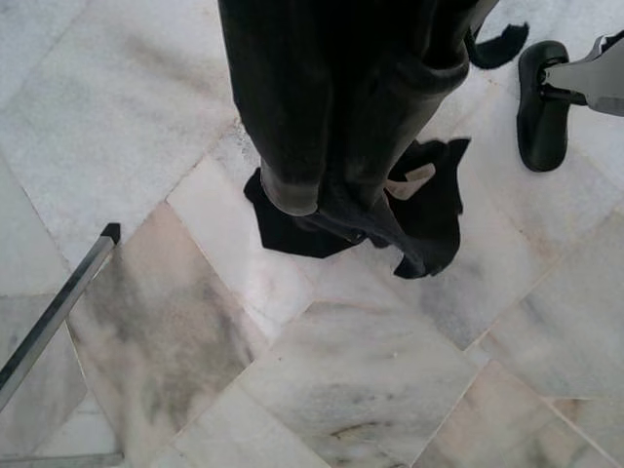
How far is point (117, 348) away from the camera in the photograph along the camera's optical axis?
0.667m

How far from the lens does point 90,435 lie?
0.687 metres

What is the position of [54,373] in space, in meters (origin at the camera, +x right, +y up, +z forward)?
(-0.456, -0.242, 0.681)

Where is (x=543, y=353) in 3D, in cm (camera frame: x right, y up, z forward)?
(36.4, -18.5, 61.3)

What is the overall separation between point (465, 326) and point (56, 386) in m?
0.709

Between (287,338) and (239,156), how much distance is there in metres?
0.305

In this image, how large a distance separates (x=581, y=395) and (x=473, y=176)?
0.389 meters

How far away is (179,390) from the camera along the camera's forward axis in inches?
26.17

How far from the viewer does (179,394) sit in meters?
0.665

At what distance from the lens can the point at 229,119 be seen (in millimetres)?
617

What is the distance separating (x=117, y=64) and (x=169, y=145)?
15.4 cm

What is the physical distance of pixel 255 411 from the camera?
25.87 inches

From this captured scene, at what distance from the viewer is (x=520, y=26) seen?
57.1 cm

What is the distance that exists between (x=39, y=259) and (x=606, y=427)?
973 millimetres

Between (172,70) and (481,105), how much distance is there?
1.579 ft

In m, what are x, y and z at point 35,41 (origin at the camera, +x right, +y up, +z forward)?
(-0.451, 0.317, 0.634)

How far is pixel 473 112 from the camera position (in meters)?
0.586

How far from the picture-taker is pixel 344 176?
0.251ft
